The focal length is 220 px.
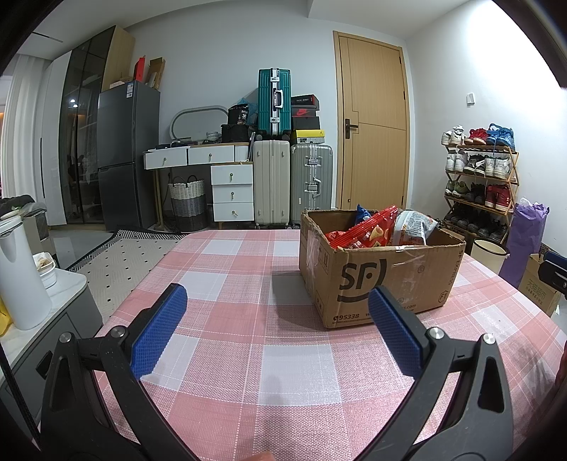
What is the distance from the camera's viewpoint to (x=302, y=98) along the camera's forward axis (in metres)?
1.820

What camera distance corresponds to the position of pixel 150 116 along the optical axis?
5.945 ft

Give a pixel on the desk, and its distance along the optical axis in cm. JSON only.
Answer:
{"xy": [248, 319], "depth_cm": 24.4}

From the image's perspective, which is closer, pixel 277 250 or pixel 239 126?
pixel 277 250

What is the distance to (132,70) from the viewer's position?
157.7 centimetres

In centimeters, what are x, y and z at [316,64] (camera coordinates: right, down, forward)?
(46.0, -185.5, 199.1)

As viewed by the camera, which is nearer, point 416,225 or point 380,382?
point 380,382

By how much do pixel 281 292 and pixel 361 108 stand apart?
104.36 inches

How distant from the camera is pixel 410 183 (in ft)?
8.499

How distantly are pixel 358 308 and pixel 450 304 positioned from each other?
0.180 metres

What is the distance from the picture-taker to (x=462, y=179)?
1.496 meters

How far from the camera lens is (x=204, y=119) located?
6.700ft

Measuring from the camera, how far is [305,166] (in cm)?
179.3

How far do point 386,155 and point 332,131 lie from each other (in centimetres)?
80.1

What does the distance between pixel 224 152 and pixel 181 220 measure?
726 mm

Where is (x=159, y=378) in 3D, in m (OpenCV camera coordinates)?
(-0.110, 0.142, 0.146)

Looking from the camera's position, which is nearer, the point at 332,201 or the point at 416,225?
the point at 416,225

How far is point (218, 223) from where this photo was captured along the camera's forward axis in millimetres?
1998
